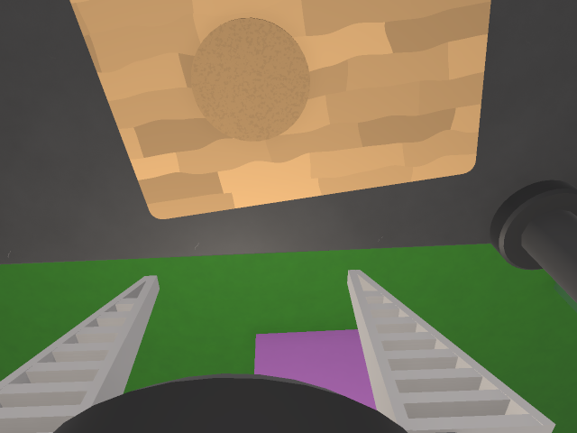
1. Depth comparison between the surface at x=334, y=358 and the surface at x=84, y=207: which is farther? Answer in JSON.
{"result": "surface at x=334, y=358"}
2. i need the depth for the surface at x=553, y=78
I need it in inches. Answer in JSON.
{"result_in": 12.4}
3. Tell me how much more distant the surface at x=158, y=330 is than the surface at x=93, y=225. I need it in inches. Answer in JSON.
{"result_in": 46.4}
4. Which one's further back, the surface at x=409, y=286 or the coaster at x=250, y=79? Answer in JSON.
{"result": "surface at x=409, y=286"}
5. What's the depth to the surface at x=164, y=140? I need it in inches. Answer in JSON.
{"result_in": 12.9}
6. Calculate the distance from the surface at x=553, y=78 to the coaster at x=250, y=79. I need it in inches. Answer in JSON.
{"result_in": 9.6}
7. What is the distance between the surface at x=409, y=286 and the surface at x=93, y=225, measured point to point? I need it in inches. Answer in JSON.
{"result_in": 51.6}
